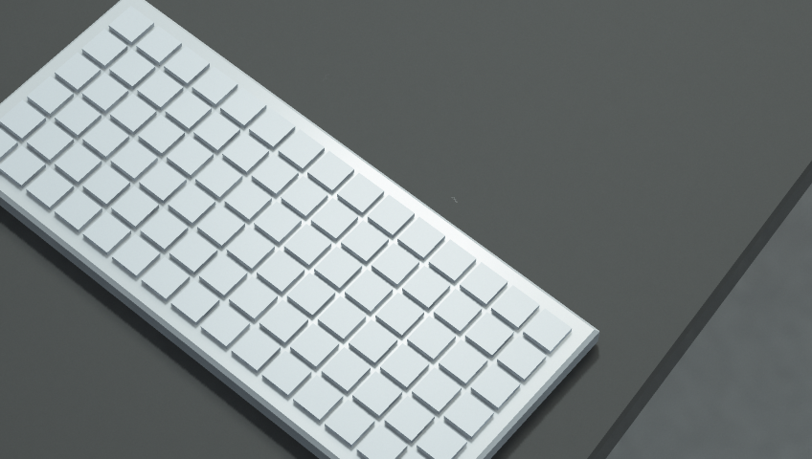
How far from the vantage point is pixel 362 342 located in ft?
3.214

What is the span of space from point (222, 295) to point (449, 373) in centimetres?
11.2

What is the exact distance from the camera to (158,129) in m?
1.038

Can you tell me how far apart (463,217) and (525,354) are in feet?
0.292

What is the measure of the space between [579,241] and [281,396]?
168 millimetres

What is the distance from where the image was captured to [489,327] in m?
0.985

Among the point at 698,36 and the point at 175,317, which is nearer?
the point at 175,317

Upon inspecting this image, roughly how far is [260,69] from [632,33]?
19.1 cm

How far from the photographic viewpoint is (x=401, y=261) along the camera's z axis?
1.002 m

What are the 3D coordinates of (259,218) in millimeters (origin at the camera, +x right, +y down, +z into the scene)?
(-69, -5, 1013)

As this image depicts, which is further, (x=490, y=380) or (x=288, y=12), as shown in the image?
(x=288, y=12)

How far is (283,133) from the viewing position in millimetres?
1038

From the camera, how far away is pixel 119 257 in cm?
100.1

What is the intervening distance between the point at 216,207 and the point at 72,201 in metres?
0.069

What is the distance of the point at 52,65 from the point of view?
1060mm

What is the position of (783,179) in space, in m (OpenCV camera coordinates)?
(0.185, -0.025, 1.050)

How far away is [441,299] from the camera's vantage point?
995 mm

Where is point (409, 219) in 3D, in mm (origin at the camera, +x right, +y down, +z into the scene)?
(2, -5, 1016)

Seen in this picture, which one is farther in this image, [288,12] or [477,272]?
[288,12]

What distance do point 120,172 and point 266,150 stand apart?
7.1 centimetres

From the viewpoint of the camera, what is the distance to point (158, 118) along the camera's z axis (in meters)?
1.042
